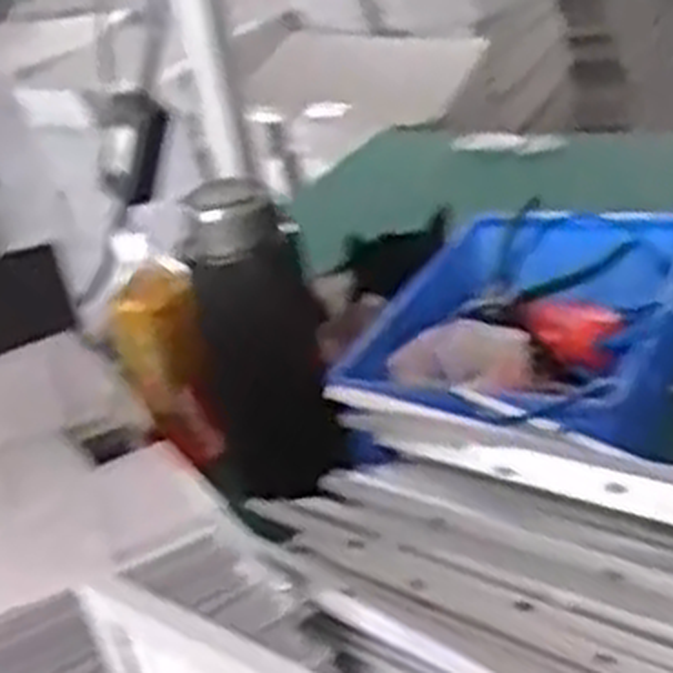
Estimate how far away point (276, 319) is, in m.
0.868
